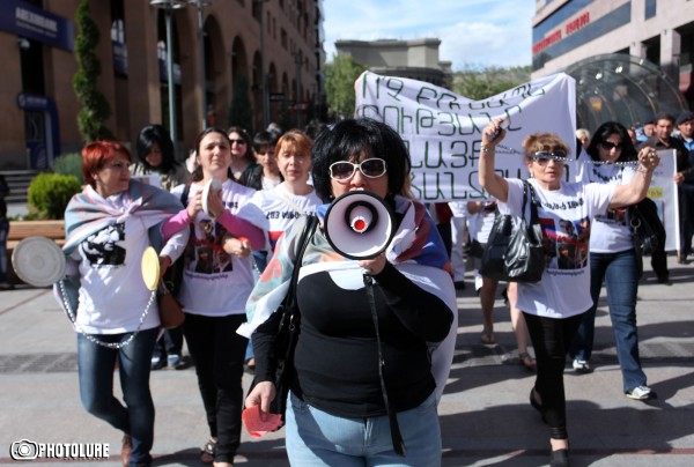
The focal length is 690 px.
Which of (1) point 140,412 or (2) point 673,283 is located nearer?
(1) point 140,412

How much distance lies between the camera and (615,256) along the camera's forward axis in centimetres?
503

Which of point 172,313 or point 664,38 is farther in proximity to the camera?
point 664,38

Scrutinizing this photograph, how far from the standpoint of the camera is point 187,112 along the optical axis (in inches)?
1282

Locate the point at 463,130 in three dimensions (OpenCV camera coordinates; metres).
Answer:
(0.93, -0.83, 5.52)

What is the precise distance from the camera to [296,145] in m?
4.51

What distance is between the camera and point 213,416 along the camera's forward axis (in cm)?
409

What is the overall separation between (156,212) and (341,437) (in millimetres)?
2106

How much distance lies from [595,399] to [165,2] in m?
12.6

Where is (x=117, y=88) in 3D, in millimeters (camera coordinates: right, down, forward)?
(-10043, -6350, 30234)

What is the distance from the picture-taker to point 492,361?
5.93m

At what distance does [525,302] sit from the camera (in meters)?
4.07

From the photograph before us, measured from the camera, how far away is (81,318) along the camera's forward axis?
147 inches

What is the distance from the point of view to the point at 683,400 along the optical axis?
4852 millimetres

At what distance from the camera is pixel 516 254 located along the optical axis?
13.3 feet

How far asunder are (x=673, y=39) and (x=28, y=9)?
83.3ft

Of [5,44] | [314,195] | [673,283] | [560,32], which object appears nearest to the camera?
[314,195]

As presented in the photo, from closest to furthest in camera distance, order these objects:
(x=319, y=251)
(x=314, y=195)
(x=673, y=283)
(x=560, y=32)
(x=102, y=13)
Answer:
(x=319, y=251), (x=314, y=195), (x=673, y=283), (x=102, y=13), (x=560, y=32)

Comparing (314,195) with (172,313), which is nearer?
(172,313)

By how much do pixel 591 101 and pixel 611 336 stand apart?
14.0m

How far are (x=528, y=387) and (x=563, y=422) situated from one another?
1303 mm

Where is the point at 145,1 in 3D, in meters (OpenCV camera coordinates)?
(-7.62, -8.75, 26.09)

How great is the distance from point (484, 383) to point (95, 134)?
18734 millimetres
